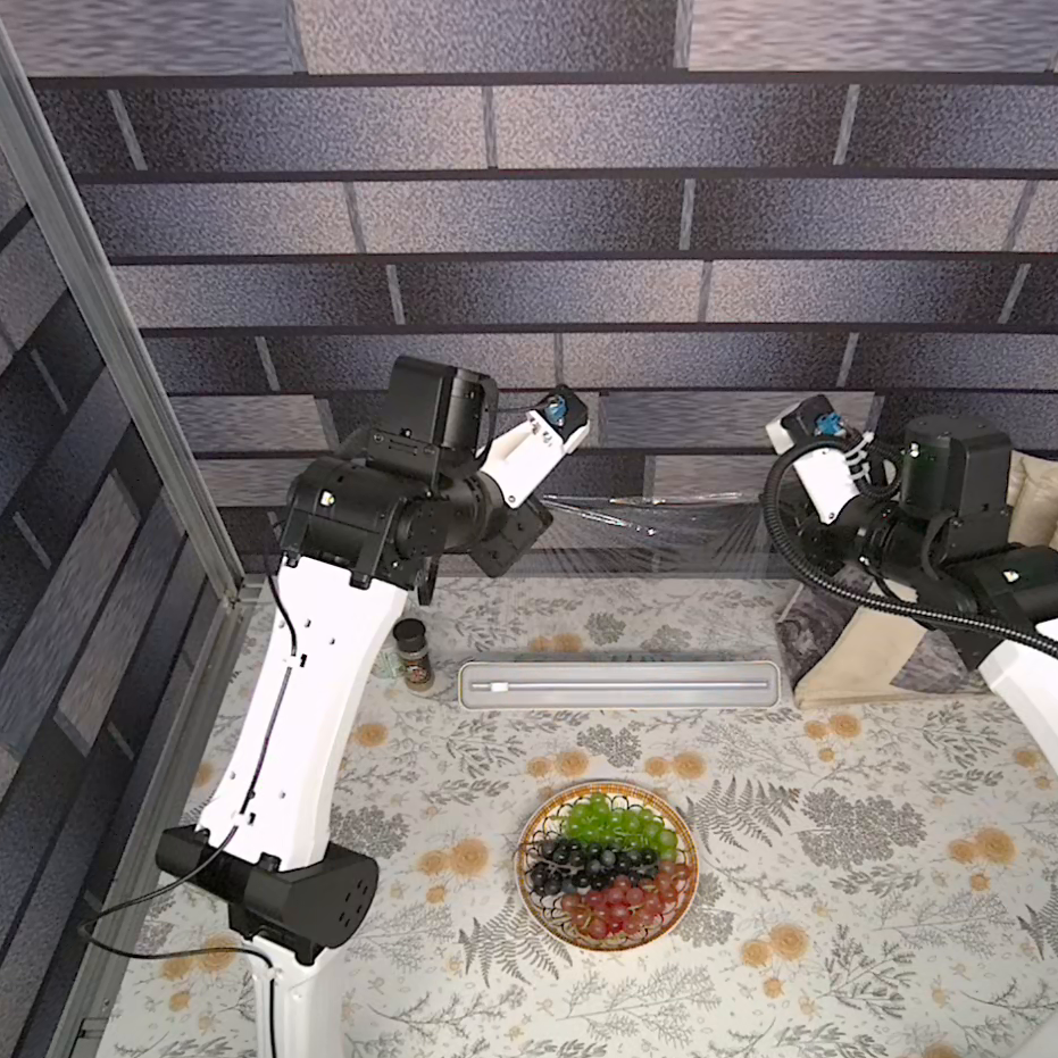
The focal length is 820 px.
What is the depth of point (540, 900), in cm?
89.8
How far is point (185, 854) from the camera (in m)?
0.480
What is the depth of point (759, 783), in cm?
101.5
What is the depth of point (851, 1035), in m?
0.831
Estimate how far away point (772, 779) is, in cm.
101.6
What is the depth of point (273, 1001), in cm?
57.9
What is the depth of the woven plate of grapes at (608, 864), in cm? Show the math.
Endpoints: (546, 927), (670, 802)
Actual size ≈ 19.7 cm
Size in pixels = √((670 − 546)² + (927 − 802)²) = 176 px
Distance from the camera = focal length × actual size / size in pixels = 820 × 19.7 / 176 = 91.8 cm
